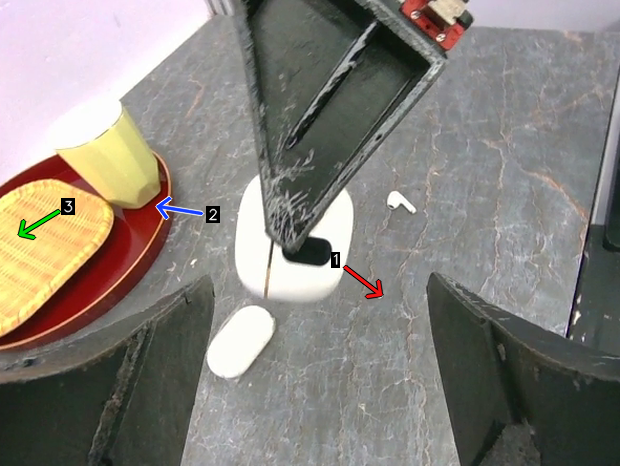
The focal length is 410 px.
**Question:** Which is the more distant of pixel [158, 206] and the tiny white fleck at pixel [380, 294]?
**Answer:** Pixel [158, 206].

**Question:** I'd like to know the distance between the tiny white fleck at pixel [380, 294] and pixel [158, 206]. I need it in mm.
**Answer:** About 295 mm.

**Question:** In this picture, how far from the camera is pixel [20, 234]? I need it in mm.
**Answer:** About 516 mm.

